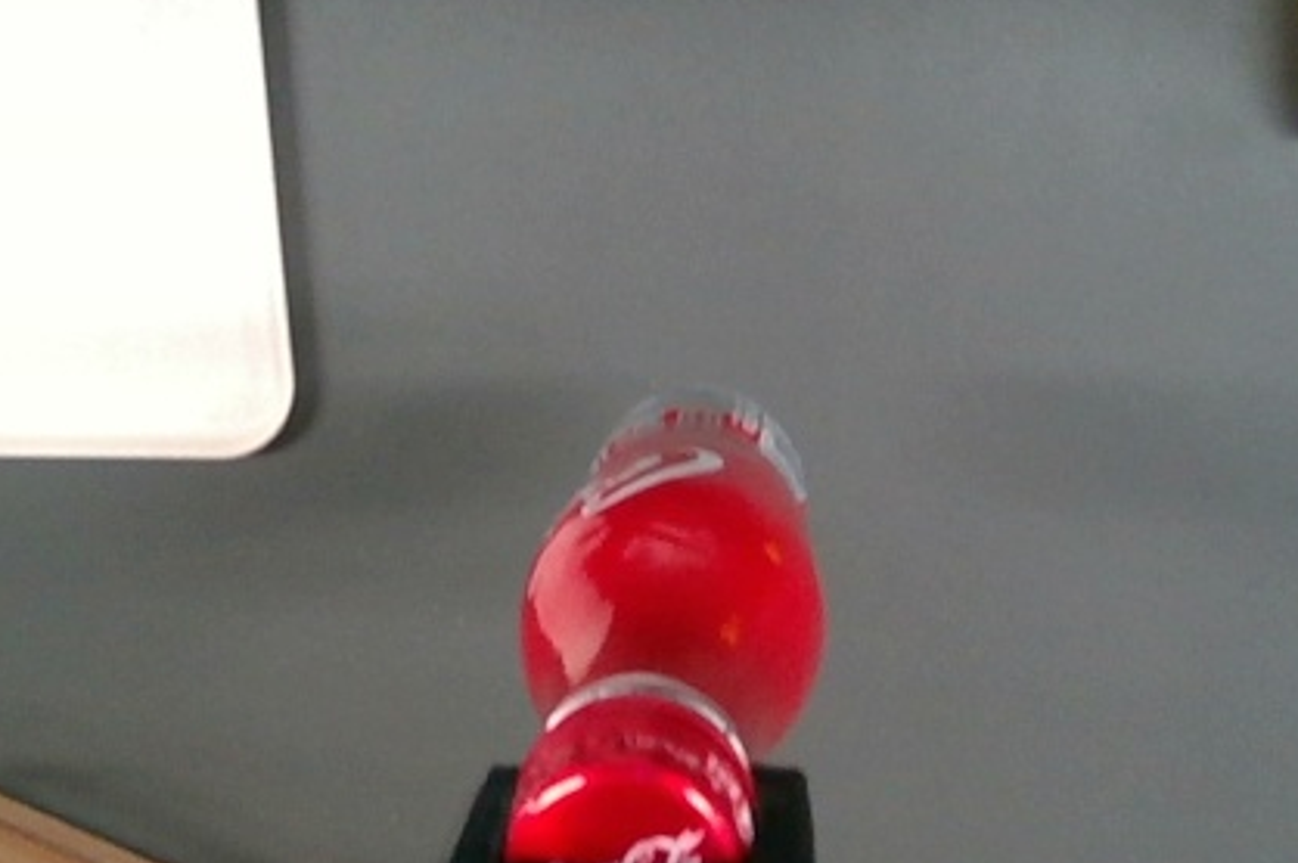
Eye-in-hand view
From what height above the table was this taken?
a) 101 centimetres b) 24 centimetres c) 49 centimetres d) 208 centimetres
c
